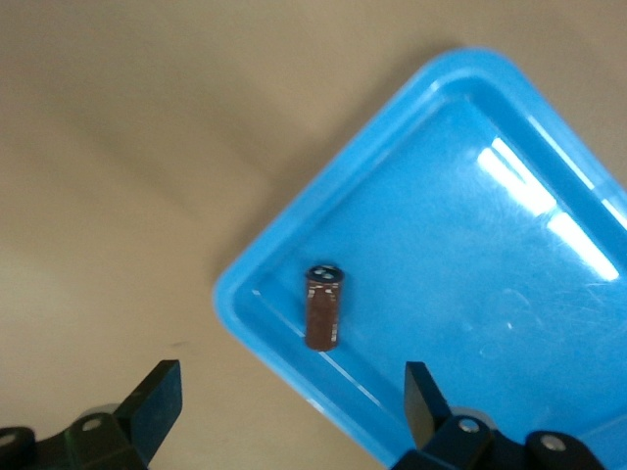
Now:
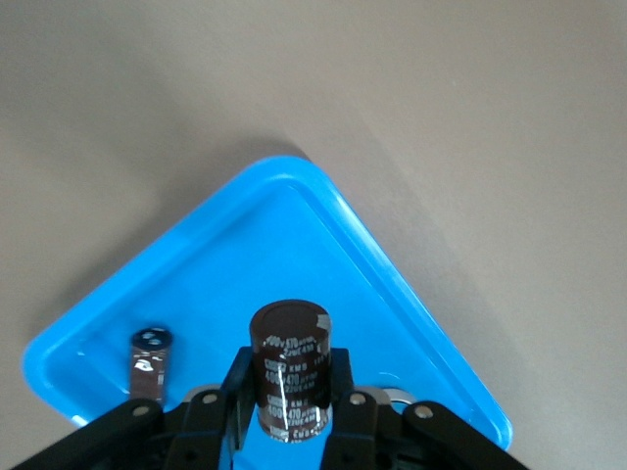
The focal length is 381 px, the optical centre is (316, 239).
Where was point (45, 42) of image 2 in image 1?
out of view
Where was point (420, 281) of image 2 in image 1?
out of view
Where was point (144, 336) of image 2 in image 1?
[316, 272]
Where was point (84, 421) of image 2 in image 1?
[267, 356]
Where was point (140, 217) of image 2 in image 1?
[306, 152]
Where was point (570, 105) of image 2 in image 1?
out of view
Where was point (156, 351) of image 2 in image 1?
[329, 283]
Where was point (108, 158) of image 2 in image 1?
[274, 94]
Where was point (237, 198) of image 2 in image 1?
[411, 107]
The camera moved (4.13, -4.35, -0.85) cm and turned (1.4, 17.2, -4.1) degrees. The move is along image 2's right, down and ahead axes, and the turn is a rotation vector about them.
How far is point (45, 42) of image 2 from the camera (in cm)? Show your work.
Same point in image 1: out of view, so can't triangulate
Depth by eye ≈ 22.7 cm
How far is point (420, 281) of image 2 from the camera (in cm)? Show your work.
Same point in image 1: out of view, so can't triangulate
Depth by eye ≈ 30.1 cm
